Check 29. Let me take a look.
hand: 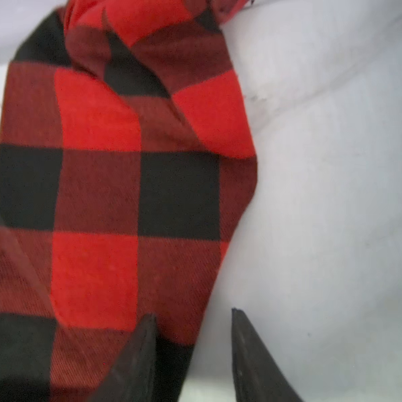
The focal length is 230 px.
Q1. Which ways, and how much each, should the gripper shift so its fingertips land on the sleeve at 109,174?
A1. 0.038 meters left, 0.047 meters up, 0.039 meters forward

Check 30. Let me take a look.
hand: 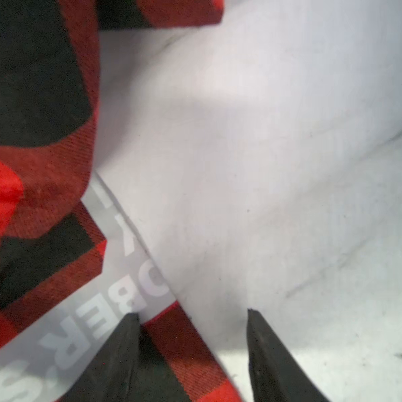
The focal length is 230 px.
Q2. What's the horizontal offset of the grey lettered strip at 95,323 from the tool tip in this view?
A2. 0.040 meters left

